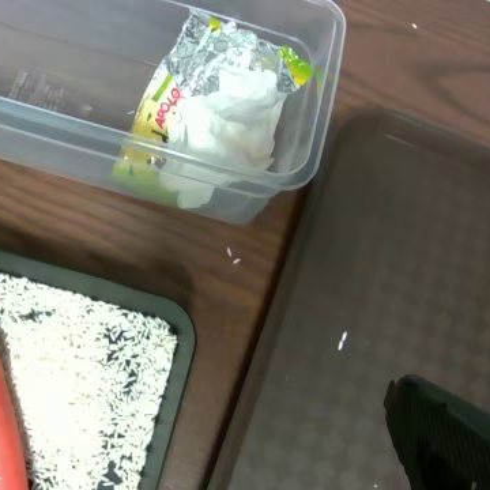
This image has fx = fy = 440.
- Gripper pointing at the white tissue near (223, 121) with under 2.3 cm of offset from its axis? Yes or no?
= no
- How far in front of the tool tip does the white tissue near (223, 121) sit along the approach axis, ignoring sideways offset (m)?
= 0.210
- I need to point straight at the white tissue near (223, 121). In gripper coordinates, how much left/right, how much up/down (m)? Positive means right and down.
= [0.027, -0.020]
